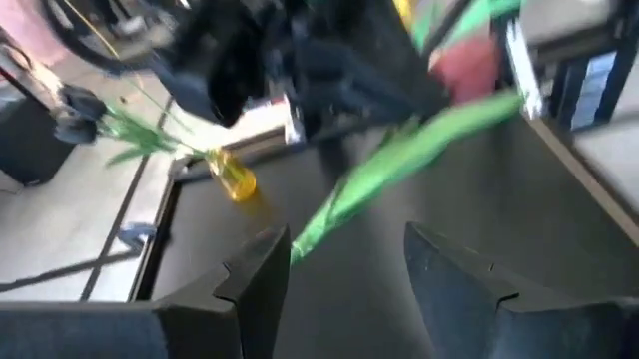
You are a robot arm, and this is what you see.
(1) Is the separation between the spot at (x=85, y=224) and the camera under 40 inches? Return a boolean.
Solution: false
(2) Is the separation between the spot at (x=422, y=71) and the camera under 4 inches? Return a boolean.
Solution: false
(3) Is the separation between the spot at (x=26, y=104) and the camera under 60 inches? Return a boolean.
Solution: false
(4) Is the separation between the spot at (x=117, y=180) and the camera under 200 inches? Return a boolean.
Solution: true
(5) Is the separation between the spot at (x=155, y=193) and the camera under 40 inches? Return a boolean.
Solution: false
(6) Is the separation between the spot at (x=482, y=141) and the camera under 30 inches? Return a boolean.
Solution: true
